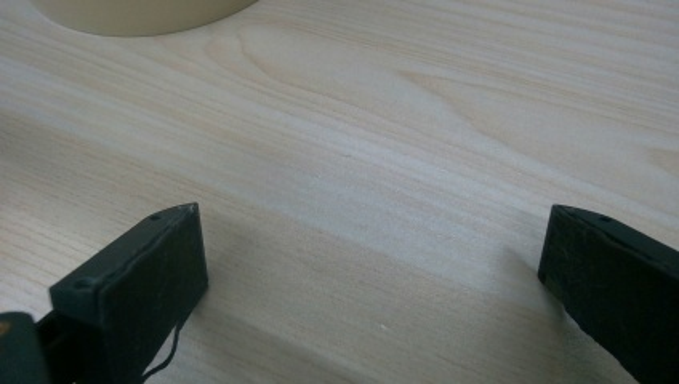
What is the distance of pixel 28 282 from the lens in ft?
0.32

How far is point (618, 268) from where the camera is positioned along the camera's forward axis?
64 mm

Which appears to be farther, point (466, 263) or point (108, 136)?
point (108, 136)

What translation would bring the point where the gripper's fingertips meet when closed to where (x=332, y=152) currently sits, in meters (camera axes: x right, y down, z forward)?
(-0.011, -0.019, 0.003)

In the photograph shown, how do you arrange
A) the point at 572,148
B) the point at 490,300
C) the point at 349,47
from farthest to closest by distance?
the point at 349,47
the point at 572,148
the point at 490,300

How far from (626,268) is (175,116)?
0.13 m

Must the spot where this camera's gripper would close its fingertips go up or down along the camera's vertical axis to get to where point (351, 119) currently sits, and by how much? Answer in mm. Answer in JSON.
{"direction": "up", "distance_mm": 32}

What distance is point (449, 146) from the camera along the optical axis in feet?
0.38

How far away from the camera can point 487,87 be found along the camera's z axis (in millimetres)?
128

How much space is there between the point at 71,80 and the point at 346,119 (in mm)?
106

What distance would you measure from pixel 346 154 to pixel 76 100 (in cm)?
10.2

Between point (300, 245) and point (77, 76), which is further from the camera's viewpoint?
point (77, 76)

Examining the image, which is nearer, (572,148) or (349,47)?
(572,148)

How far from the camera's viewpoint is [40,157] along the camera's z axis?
11.6 centimetres

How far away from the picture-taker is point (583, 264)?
72 millimetres

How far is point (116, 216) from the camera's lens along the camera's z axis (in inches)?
4.15

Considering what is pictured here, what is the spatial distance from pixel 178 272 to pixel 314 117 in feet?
0.23

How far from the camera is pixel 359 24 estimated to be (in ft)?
0.47

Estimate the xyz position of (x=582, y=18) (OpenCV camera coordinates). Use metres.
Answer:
(0.102, -0.073, 0.145)

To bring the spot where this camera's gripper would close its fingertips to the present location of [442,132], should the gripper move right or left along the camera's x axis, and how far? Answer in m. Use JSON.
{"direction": "right", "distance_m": 0.027}

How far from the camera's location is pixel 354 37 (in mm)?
140

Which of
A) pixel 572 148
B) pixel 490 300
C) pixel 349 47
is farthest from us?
pixel 349 47

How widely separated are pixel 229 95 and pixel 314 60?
3.5 centimetres

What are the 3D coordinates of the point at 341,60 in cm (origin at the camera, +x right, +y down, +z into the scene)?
(0.1, -5.1, 13.5)

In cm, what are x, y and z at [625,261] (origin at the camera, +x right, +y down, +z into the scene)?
(5.2, 1.3, 6.2)

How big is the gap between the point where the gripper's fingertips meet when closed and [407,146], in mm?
26

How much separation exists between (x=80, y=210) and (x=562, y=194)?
149mm
